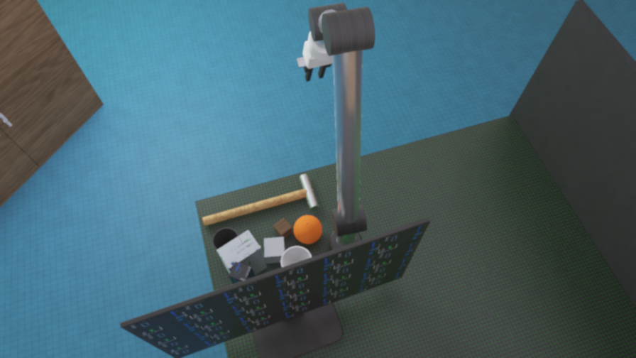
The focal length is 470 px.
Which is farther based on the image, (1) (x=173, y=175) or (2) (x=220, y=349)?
(1) (x=173, y=175)

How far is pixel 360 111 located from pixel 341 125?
1.74 inches

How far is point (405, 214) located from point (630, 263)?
0.586 meters

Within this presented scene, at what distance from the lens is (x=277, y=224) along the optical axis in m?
1.314

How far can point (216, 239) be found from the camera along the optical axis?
4.110 feet

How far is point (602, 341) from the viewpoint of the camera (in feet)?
3.925

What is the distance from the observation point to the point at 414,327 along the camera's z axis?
1214mm

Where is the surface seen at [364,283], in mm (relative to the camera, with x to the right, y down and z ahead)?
(111, 250, 1120)

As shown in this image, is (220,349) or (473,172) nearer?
(473,172)

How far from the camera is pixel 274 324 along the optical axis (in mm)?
1208

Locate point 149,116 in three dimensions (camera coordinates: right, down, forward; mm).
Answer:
(-823, -307, 2290)

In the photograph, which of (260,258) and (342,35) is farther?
(260,258)

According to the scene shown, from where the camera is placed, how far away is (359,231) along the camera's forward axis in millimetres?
1158

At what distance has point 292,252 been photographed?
4.120 ft

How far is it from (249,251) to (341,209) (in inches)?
9.86

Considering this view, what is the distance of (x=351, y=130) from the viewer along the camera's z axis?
915mm

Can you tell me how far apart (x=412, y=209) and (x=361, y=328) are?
37.6 cm
